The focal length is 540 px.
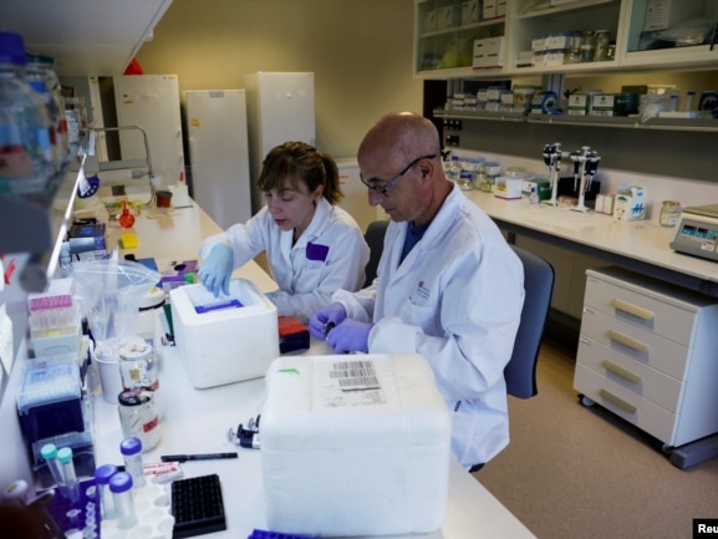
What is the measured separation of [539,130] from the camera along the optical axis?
12.0 feet

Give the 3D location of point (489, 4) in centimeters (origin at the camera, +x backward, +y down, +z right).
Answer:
(-354, -171, 84)

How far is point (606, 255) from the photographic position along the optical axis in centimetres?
244

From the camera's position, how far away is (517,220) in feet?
9.61

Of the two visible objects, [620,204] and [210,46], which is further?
[210,46]

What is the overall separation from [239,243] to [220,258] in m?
0.32

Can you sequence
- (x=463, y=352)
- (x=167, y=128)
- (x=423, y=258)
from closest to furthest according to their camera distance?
(x=463, y=352), (x=423, y=258), (x=167, y=128)

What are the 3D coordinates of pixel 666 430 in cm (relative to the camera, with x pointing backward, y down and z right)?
(-225, 65, 125)

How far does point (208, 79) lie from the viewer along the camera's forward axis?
17.1 feet

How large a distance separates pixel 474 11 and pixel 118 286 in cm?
315

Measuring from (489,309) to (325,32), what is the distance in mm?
5082

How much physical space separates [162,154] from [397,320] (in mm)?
4064

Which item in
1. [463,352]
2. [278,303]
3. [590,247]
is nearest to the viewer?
[463,352]

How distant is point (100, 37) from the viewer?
1.29 meters

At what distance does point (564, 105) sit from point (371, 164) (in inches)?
96.8

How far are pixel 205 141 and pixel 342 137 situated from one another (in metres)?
1.64

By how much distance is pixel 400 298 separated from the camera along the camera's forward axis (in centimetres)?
150

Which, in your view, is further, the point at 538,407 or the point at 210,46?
the point at 210,46

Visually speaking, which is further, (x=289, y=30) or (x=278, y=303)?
(x=289, y=30)

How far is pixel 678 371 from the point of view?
218cm

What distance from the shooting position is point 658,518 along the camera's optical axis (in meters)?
1.98

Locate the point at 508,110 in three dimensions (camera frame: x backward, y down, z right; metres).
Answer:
(-3.60, -1.05, 0.98)

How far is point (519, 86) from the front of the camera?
358 centimetres
